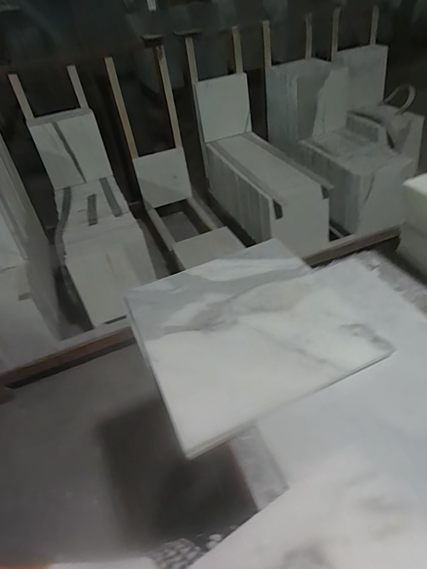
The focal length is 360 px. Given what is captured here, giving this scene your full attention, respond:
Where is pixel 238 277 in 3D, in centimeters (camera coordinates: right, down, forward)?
(4.3, -1.2, 61.0)

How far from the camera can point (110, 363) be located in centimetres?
145.8

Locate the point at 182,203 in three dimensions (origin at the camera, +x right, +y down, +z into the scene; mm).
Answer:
(-182, -482, 2128)

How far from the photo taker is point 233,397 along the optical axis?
46.0 centimetres

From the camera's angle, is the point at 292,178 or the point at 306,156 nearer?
the point at 292,178

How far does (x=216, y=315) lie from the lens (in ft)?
1.803

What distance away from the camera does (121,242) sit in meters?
1.429

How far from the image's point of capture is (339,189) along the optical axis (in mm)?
1618

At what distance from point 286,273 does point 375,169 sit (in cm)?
124.9

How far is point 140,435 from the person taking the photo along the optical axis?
125.9 centimetres

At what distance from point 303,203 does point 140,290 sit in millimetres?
1169

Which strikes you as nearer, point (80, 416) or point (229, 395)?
point (229, 395)

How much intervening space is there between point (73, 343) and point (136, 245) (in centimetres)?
45.1

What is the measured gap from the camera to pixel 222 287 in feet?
1.971

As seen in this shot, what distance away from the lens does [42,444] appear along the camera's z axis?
1280 millimetres

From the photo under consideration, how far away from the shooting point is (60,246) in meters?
1.379

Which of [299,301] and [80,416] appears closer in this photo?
[299,301]

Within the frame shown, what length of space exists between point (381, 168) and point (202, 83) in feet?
3.094

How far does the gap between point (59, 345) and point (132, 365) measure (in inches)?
11.29

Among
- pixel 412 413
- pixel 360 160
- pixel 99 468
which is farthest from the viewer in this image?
pixel 360 160

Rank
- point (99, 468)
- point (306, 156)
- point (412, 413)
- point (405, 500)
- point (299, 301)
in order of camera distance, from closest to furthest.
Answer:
point (405, 500), point (412, 413), point (299, 301), point (99, 468), point (306, 156)

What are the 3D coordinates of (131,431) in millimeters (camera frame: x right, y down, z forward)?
(-292, 526, 1280)

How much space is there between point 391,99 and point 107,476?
7.630ft
